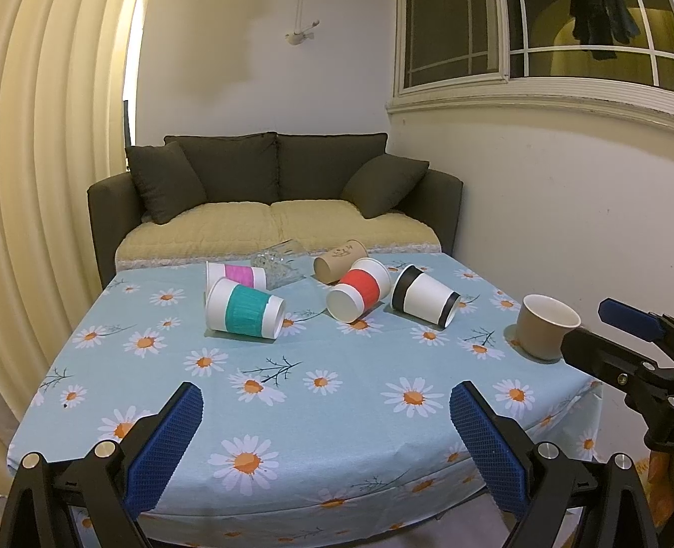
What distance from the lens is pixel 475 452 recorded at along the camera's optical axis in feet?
0.27

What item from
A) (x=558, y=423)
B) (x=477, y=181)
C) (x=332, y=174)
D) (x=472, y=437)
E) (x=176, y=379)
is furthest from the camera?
(x=332, y=174)

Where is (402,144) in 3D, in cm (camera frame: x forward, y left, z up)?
(147.8, -33.7, 67.4)

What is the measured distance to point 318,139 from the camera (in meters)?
1.37

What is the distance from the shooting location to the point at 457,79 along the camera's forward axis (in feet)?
3.21

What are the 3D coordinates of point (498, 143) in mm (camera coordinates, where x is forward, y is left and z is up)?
(861, -534, 441)

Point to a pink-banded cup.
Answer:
(237, 276)

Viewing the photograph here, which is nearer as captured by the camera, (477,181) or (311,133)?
(477,181)

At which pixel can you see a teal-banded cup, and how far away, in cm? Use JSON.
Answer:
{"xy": [245, 308], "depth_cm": 36.4}

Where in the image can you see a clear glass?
[279,263]

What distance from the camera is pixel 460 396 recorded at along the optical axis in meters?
0.10

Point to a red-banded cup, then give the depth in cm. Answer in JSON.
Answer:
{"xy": [359, 288], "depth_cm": 42.9}

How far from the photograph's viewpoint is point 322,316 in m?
0.46

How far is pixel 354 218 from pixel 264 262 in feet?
2.15

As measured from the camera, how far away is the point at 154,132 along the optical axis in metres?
1.27

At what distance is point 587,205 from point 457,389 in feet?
2.60

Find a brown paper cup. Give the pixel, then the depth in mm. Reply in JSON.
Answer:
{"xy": [339, 261], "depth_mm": 543}

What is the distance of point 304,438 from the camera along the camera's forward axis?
0.25 m

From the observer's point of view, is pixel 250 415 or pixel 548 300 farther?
pixel 548 300

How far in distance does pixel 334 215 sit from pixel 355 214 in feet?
0.26

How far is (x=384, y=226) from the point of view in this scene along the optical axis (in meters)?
1.08

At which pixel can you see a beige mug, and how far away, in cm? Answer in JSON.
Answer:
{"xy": [546, 326], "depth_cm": 34.1}

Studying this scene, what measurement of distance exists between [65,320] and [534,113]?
66.22 inches
